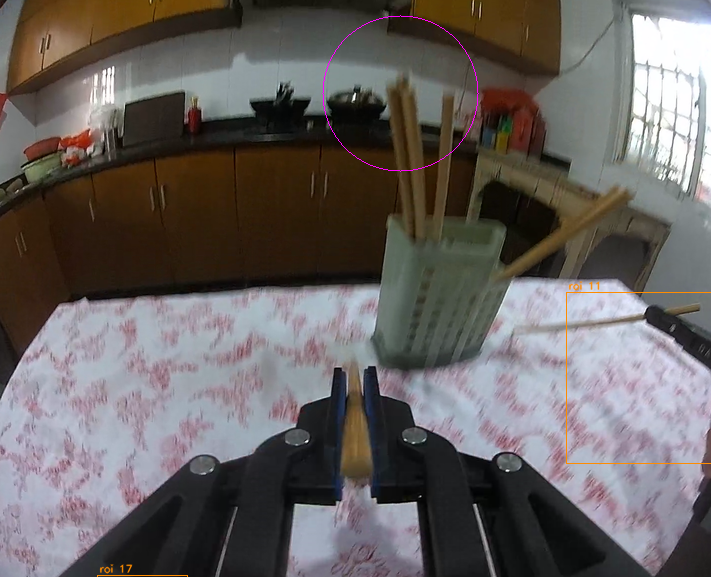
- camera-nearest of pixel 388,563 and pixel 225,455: Pixel 388,563
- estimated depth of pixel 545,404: 28cm
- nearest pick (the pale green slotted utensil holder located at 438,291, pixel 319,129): The pale green slotted utensil holder located at 438,291
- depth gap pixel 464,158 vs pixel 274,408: 115cm
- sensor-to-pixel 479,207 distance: 148cm
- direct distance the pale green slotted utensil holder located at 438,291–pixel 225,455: 23cm
